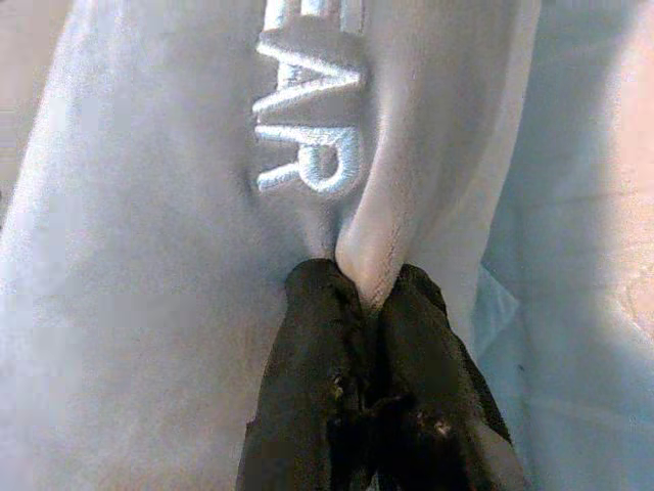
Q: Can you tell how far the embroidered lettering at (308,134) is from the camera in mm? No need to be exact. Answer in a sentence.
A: The embroidered lettering at (308,134) sits about 88 mm away.
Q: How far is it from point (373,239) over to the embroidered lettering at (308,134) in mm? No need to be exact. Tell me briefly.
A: About 27 mm, straight-line.
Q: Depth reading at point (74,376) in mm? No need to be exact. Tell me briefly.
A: Somewhere near 99 mm.
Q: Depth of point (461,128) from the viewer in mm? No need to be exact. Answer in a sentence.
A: The depth is 94 mm.
